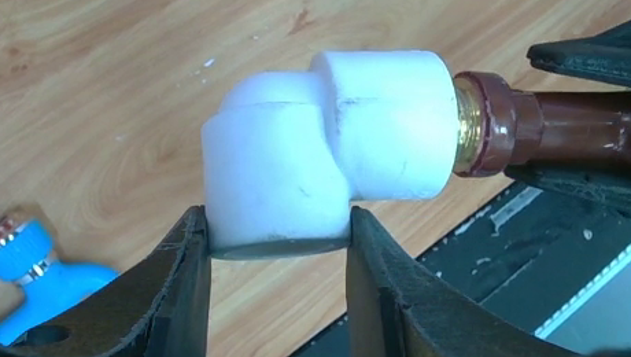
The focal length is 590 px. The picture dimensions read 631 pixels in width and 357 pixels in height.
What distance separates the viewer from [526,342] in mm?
76

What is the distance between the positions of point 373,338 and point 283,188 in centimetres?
3.7

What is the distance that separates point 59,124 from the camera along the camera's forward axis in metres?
0.373

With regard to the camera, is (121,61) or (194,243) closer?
(194,243)

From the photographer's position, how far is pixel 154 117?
394 millimetres

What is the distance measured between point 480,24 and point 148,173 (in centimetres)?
28.9

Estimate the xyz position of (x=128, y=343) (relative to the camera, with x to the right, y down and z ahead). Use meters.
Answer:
(-0.022, 0.019, 0.069)

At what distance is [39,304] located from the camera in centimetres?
35.5

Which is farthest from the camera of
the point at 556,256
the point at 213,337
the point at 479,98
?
the point at 556,256

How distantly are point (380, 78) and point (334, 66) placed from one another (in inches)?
0.43

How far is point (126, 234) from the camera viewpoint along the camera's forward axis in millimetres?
393

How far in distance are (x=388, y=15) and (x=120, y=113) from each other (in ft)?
0.700

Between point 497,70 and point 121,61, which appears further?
point 497,70

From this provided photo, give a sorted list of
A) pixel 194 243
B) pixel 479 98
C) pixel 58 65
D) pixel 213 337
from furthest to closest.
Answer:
pixel 213 337 > pixel 58 65 > pixel 479 98 > pixel 194 243

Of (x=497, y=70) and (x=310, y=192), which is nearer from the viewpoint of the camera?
(x=310, y=192)

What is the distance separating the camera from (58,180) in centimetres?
37.5

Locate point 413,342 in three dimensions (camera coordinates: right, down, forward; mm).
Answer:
(12, 21, 77)

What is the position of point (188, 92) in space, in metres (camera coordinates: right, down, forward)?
(-0.087, -0.059, 0.401)

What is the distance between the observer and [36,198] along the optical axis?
14.61 inches

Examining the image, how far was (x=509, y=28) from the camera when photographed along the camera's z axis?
0.493m

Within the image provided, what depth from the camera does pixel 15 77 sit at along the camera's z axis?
1.186ft

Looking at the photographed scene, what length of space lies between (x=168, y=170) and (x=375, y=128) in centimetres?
29.5

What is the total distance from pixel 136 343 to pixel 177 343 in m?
0.017
